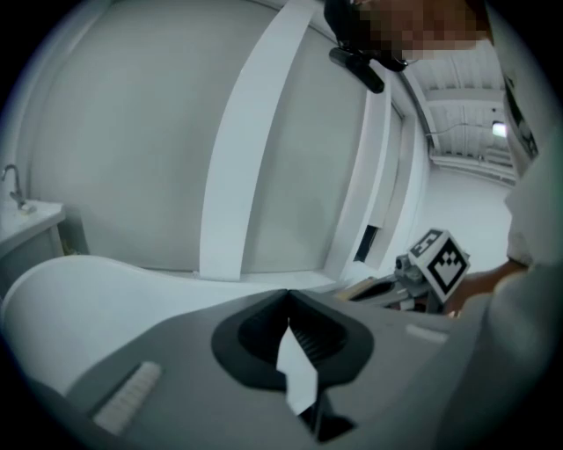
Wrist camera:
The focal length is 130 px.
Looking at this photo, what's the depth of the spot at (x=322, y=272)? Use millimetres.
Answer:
1241
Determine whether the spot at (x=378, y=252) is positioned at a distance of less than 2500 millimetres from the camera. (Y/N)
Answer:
Y
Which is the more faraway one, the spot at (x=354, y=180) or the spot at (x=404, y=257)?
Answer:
spot at (x=354, y=180)
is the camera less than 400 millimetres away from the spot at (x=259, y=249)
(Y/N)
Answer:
N
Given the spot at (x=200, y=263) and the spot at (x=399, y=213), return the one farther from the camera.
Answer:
spot at (x=399, y=213)
